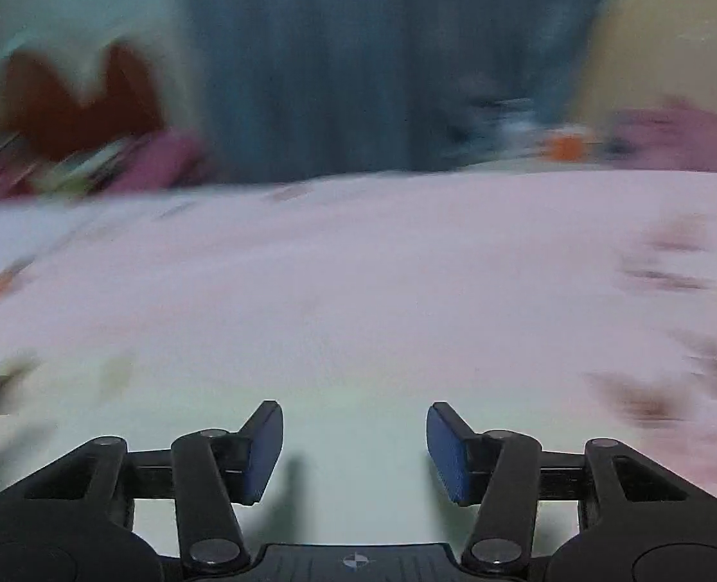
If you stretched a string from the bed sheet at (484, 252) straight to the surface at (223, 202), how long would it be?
approximately 23.3cm
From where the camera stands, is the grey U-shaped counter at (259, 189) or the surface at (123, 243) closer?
not in frame
